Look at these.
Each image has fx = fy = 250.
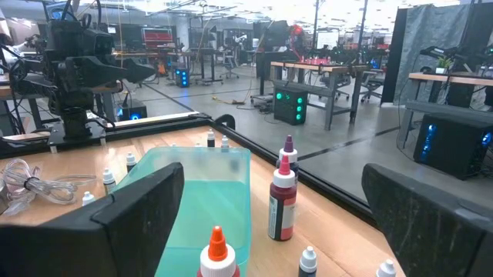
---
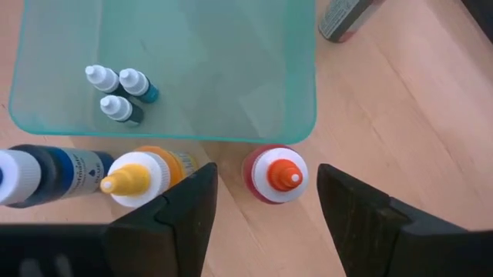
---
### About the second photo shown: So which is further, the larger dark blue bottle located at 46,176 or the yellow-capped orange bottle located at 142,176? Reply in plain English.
Between the larger dark blue bottle located at 46,176 and the yellow-capped orange bottle located at 142,176, the more distant from the lens is the larger dark blue bottle.

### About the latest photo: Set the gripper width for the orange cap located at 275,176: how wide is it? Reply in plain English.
Edge to edge, the orange cap located at 275,176 spans 15 millimetres.

